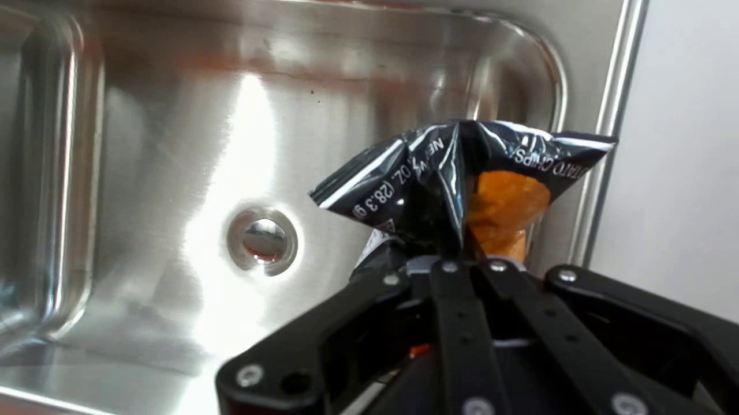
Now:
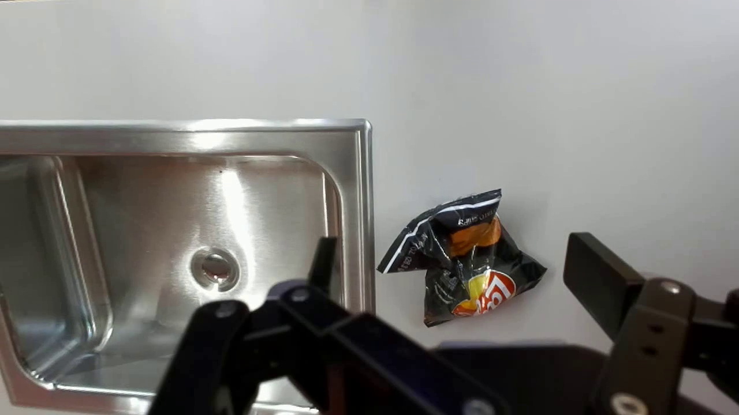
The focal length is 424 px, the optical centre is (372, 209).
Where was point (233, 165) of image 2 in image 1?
[336, 91]
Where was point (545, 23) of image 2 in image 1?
out of view
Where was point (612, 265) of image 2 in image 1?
on the gripper
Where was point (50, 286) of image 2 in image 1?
[10, 224]
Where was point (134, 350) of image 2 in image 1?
[109, 348]
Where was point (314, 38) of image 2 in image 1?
out of view
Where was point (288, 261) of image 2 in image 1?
hidden
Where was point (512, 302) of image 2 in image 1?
out of view
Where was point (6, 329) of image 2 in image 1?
out of view
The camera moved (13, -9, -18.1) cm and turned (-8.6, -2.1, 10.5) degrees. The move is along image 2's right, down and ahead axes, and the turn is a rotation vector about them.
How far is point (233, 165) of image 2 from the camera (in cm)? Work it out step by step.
In image 1: (336, 91)
Lens distortion: small
Without the rotation = (336, 91) rotated by (8.6, 2.1, -10.5) degrees = (322, 28)
Shift in y = 28 - 165 = -137 px
Pixels from centre = 28 - 209 = -181 px
Depth = (focal length * move down - pixels from centre * move ahead) / shift = (424 * (-9) - (-181) * (-18.1)) / (-137) = (-3816 - 3276.1) / (-137) = -7092.1 / (-137) = 51.8 cm
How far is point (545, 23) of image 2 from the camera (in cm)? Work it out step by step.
In image 1: out of view, so can't triangulate
Depth ≈ 34.7 cm
